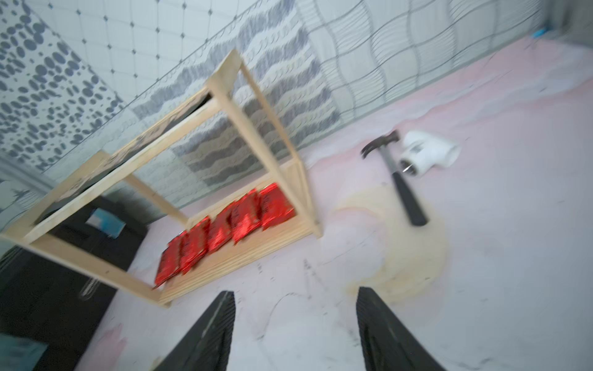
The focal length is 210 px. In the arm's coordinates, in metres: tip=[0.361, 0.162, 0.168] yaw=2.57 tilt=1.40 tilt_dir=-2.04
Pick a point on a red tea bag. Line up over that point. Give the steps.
Red tea bag: pixel (167, 271)
Spot straight below the gripper: below the picture
Gap right in the picture ~ -0.306 m
Gap up in the picture ~ 0.146 m
Picture right, in the arm's axes = (cos(yaw), sin(yaw)) = (cos(2.57), sin(2.57)) = (-0.841, 0.541)
Picture up, in the arm's axes = (-sin(yaw), cos(yaw)) = (-0.541, -0.841)
Move = gap right * picture right + gap up * picture up = -0.306 * (-0.841, 0.541) + 0.146 * (-0.541, -0.841) = (0.178, -0.288) m
Goal = tip + move = (0.361, 0.162) + (0.178, -0.288) = (0.539, -0.126) m
Distance to move = sqrt(0.178**2 + (-0.288)**2) = 0.339 m
Already lined up (within 0.02 m)? 0.339 >= 0.02, so no
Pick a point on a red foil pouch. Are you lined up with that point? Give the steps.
Red foil pouch: pixel (276, 207)
Spot straight below the gripper: below the picture
Gap right in the picture ~ -0.092 m
Gap up in the picture ~ 0.189 m
Picture right, in the arm's axes = (cos(yaw), sin(yaw)) = (cos(2.57), sin(2.57)) = (-0.841, 0.541)
Picture up, in the arm's axes = (-sin(yaw), cos(yaw)) = (-0.541, -0.841)
Move = gap right * picture right + gap up * picture up = -0.092 * (-0.841, 0.541) + 0.189 * (-0.541, -0.841) = (-0.025, -0.209) m
Goal = tip + move = (0.361, 0.162) + (-0.025, -0.209) = (0.336, -0.047) m
Distance to move = sqrt((-0.025)**2 + (-0.209)**2) = 0.210 m
Lined up (within 0.02 m)? 0.210 >= 0.02, so no
